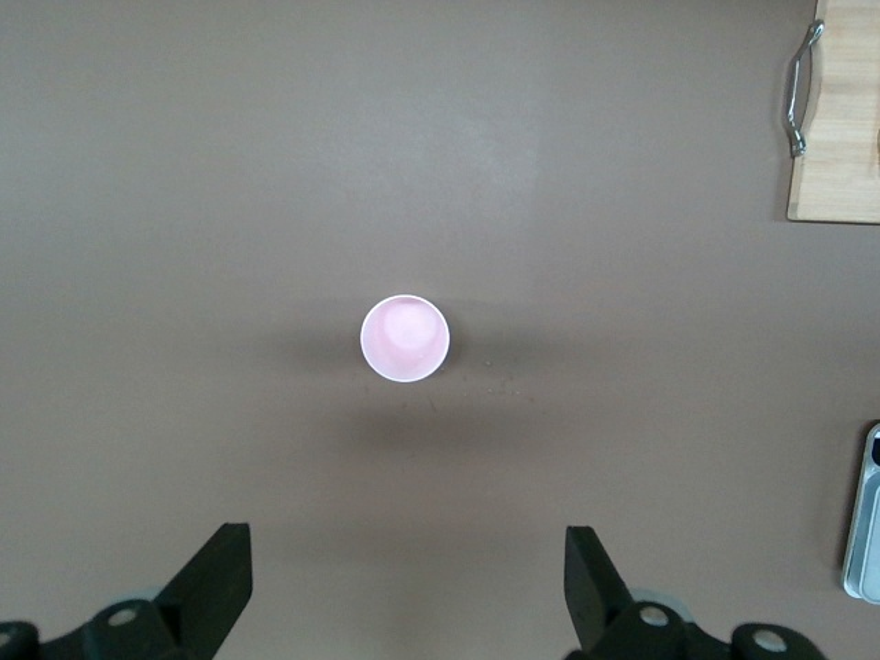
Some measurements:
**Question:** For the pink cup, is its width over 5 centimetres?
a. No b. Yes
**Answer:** b. Yes

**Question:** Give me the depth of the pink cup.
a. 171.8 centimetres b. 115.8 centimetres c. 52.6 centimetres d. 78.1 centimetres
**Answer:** c. 52.6 centimetres

